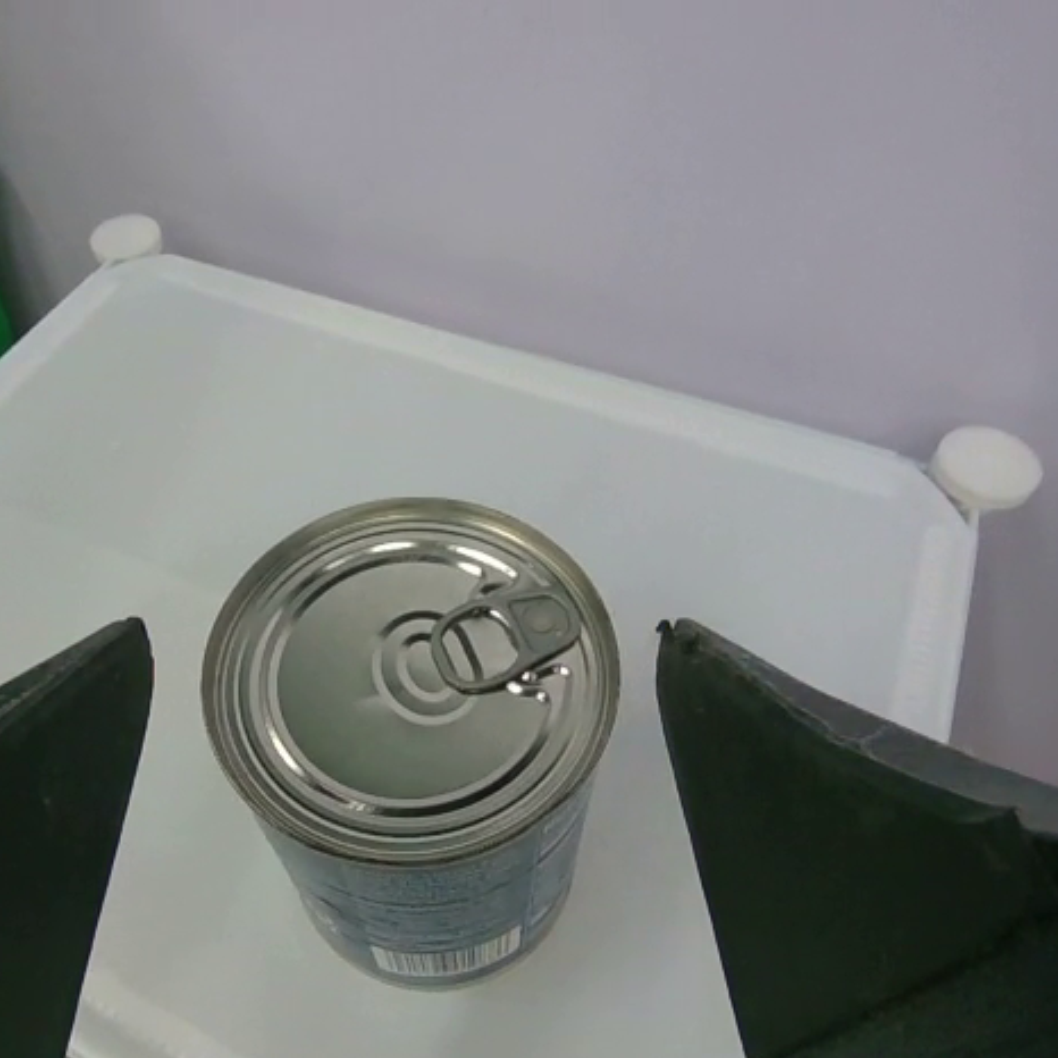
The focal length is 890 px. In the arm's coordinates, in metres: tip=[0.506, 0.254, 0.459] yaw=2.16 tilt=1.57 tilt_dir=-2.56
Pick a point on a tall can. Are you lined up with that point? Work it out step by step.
Tall can: pixel (414, 657)
Going straight down, the gripper lands at: (409, 738)
Offset right in the picture ≈ 0.001 m
Offset up in the picture ≈ 0.018 m
Picture right, in the arm's axes = (cos(yaw), sin(yaw)) = (cos(2.16), sin(2.16)) = (-0.556, 0.831)
Picture up, in the arm's axes = (-sin(yaw), cos(yaw)) = (-0.831, -0.556)
Move = offset right · picture right + offset up · picture up = 0.001 · (-0.556, 0.831) + 0.018 · (-0.831, -0.556) = (-0.016, -0.009) m
New position = tip + move = (0.506, 0.254) + (-0.016, -0.009) = (0.490, 0.245) m
Distance to move = √((-0.016)² + (-0.009)²) = 0.018 m
Lined up (within 0.02 m)? 0.018 < 0.02, so yes
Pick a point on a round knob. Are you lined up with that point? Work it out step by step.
Round knob: pixel (984, 466)
Going straight down, the gripper lands at: (409, 738)
Offset right in the picture ≈ 0.212 m
Offset up in the picture ≈ 0.147 m
Picture right, in the arm's axes = (cos(yaw), sin(yaw)) = (cos(2.16), sin(2.16)) = (-0.556, 0.831)
Picture up, in the arm's axes = (-sin(yaw), cos(yaw)) = (-0.831, -0.556)
Move = offset right · picture right + offset up · picture up = 0.212 · (-0.556, 0.831) + 0.147 · (-0.831, -0.556) = (-0.240, 0.094) m
New position = tip + move = (0.506, 0.254) + (-0.240, 0.094) = (0.266, 0.348) m
Distance to move = √((-0.240)² + 0.094²) = 0.258 m
Lined up (within 0.02 m)? 0.258 ≥ 0.02, so no
